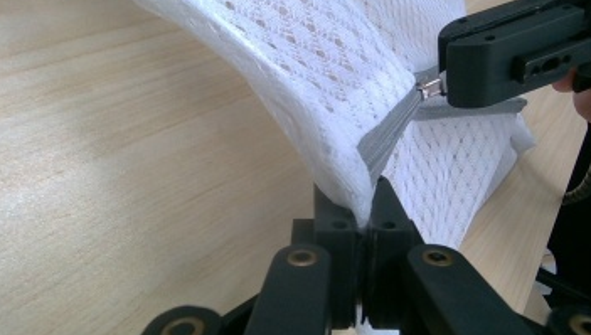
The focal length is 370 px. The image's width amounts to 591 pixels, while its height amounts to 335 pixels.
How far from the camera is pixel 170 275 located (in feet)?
0.381

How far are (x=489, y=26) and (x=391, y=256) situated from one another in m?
0.085

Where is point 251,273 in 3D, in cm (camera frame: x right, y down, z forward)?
(-1.6, 3.8, 13.1)

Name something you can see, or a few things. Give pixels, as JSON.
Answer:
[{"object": "grey zipper tape", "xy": [388, 133]}]

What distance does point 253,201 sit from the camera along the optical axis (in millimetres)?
141

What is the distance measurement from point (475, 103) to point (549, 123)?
32.6 centimetres

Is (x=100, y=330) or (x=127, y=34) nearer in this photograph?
(x=100, y=330)

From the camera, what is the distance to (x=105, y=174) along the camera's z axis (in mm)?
115

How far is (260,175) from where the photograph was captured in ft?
0.479

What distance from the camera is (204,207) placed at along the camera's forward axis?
5.07 inches

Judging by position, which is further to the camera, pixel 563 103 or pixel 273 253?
pixel 563 103

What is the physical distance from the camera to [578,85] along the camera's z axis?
0.145m

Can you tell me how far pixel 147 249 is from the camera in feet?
0.375

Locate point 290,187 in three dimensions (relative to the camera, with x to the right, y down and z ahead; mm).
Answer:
(-2, 8, 153)

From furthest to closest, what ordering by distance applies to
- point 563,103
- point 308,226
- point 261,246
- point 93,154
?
point 563,103, point 261,246, point 93,154, point 308,226

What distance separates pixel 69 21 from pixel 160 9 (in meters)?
0.043

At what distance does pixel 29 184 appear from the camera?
0.103 m

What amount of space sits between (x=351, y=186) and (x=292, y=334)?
4.5 centimetres
